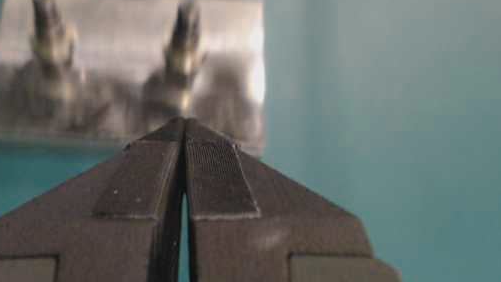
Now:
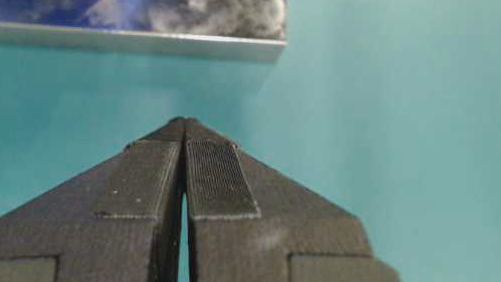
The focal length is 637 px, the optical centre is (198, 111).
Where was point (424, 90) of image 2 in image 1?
[381, 198]
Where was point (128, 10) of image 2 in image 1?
[131, 126]
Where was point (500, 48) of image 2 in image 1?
[444, 163]
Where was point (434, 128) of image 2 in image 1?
[391, 230]
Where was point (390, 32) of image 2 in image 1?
[350, 150]
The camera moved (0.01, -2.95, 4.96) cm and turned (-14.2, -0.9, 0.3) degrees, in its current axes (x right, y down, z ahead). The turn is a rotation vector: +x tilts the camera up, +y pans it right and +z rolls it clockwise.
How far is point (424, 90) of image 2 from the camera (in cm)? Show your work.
In image 1: (381, 198)
Lens distortion: small
With the camera's turn undone = (381, 198) rotated by (14.2, 0.9, -0.3) degrees = (391, 38)
Shift in y = 38 - 90 = -52 px
Pixels from centre = 38 - 111 = -73 px
Depth = (focal length * move down - pixels from centre * move ahead) / shift = (637 * (-2.95) - (-73) * 4.96) / (-52) = (-1879.15 - (-362.08)) / (-52) = -1517.07 / (-52) = 29.2 cm
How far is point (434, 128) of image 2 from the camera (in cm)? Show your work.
In image 1: (391, 230)
Lens distortion: small
With the camera's turn undone = (391, 230) rotated by (14.2, 0.9, -0.3) degrees = (399, 70)
Shift in y = 70 - 128 = -58 px
Pixels from centre = 70 - 111 = -41 px
Depth = (focal length * move down - pixels from centre * move ahead) / shift = (637 * (-2.95) - (-41) * 4.96) / (-58) = (-1879.15 - (-203.36)) / (-58) = -1675.79 / (-58) = 28.9 cm
